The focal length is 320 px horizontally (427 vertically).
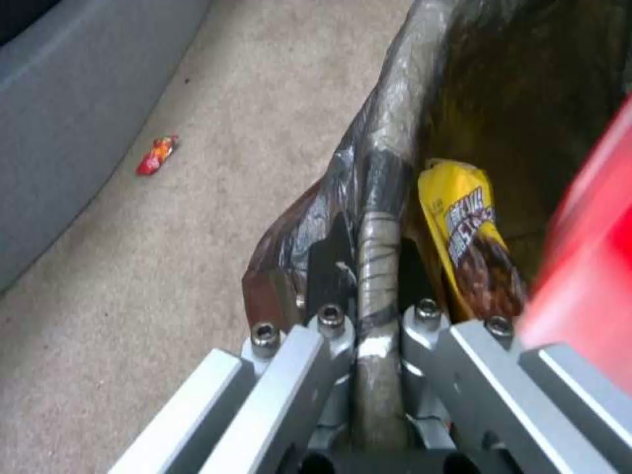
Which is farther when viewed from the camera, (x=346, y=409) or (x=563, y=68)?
(x=563, y=68)

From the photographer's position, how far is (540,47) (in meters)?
0.167

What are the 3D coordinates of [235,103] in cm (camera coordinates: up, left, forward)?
(20.5, 16.2, 64.4)

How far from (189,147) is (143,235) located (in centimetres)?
15.7

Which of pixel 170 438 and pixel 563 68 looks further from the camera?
pixel 563 68

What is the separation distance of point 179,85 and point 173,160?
0.173 metres

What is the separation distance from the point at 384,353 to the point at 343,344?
0.012m

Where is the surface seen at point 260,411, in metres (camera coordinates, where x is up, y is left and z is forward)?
(-0.027, 0.012, 0.067)

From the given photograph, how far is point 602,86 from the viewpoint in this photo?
0.176 m

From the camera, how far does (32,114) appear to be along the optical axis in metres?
0.400

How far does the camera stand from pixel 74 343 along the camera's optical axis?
16.11 inches

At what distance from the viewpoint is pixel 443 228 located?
205 mm

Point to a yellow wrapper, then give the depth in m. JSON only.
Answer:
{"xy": [471, 243], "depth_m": 0.203}

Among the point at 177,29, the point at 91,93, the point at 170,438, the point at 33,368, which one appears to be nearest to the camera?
the point at 170,438

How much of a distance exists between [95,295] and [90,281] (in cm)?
2.3

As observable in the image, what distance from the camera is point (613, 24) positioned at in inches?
6.14

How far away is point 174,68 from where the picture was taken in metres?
0.678

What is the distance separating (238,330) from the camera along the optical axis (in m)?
0.423
